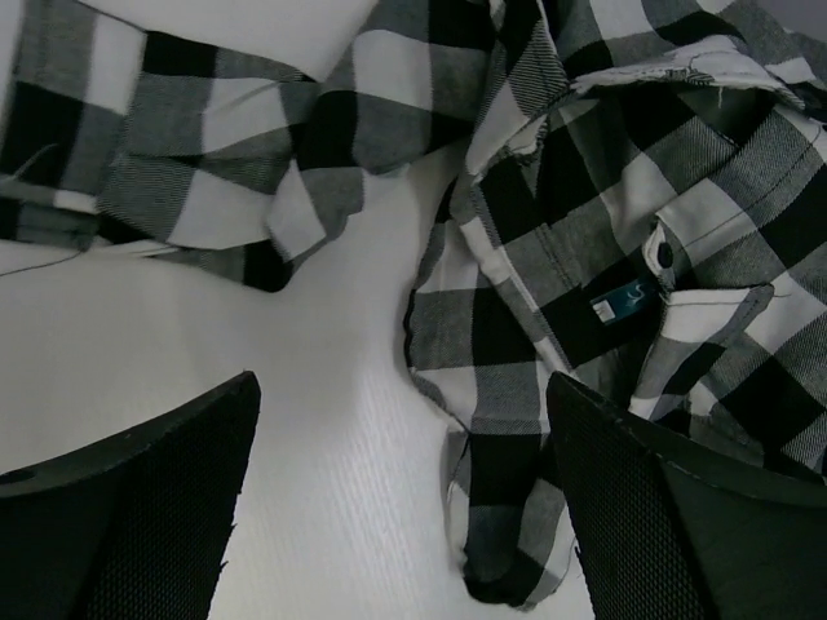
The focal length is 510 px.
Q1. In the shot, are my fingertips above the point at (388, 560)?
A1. yes

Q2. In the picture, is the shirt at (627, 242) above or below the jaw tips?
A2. above

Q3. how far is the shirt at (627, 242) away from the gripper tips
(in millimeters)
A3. 172 mm

